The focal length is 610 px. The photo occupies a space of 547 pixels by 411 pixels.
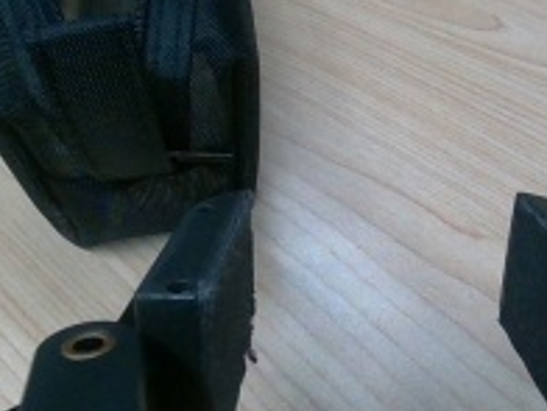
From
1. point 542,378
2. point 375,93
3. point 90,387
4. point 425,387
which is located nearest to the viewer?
point 90,387

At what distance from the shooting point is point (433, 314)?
161mm

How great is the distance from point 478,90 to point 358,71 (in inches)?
1.74

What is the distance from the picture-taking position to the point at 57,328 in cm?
16.7

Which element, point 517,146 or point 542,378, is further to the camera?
point 517,146

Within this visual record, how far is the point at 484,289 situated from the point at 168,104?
9.7 centimetres

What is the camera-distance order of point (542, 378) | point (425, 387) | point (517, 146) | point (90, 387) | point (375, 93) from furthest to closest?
point (375, 93) → point (517, 146) → point (425, 387) → point (542, 378) → point (90, 387)

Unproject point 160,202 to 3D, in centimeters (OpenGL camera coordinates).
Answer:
(-3.0, 0.1, -16.7)

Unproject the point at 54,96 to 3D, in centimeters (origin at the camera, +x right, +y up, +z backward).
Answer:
(-4.1, 2.1, -11.9)

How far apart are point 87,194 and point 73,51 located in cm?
5.6

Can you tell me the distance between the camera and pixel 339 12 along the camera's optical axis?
0.25 metres

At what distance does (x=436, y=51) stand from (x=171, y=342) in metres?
0.19

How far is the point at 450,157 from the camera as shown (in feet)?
0.64

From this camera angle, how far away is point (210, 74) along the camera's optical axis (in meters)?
0.14

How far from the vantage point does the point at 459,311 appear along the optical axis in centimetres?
16.1

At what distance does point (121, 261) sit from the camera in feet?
0.59

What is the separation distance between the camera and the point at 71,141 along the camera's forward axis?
0.13 m

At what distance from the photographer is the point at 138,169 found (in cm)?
14.2

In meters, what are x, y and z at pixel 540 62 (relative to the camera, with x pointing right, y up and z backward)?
(0.100, 0.053, -0.221)

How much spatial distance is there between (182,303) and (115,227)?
0.351ft

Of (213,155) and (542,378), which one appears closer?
(542,378)

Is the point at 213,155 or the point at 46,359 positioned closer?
the point at 46,359

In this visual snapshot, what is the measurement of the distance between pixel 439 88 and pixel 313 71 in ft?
0.15
